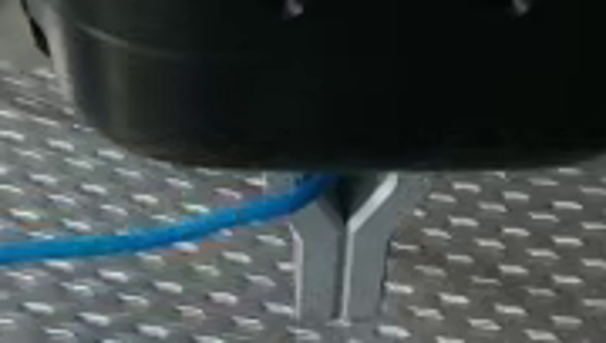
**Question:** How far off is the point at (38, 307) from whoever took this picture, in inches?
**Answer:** Approx. 13.5 in

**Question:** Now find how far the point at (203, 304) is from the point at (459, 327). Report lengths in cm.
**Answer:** Approx. 9.0 cm

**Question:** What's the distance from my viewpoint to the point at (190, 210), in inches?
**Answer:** Approx. 15.1 in

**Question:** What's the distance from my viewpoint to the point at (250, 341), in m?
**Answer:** Approx. 0.342 m

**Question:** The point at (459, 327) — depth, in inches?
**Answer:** Approx. 14.0 in

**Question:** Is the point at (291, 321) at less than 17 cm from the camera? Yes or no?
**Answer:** No

